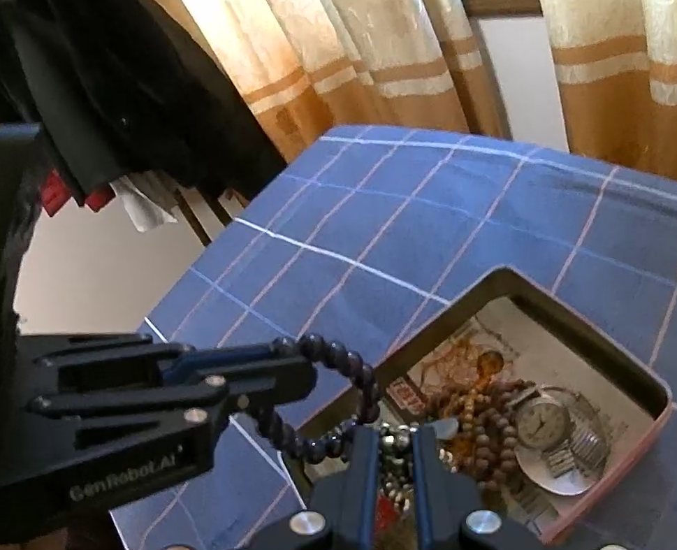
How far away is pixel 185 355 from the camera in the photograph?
0.545ft

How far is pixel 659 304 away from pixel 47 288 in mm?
1516

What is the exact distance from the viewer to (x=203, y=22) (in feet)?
3.061

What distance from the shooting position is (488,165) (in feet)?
1.346

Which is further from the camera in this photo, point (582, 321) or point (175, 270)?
point (175, 270)

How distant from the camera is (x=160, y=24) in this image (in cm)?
84.4

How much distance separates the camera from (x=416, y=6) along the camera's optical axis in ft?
2.020

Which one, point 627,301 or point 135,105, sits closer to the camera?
point 627,301

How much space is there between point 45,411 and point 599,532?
265 mm

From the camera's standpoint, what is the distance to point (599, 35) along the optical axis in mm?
495

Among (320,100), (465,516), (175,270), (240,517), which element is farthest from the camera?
(175,270)

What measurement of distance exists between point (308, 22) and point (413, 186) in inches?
25.40

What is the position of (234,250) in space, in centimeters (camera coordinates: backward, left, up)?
(-53.6, 13.3, 3.3)

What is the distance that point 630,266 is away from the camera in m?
0.268

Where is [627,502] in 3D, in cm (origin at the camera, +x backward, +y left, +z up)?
(-17.5, -16.1, -12.5)

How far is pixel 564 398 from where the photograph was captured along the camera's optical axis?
0.765 feet

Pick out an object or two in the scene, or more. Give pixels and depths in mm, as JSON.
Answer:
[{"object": "watch", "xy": [545, 420], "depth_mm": 212}]

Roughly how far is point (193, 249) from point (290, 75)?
77.6 cm
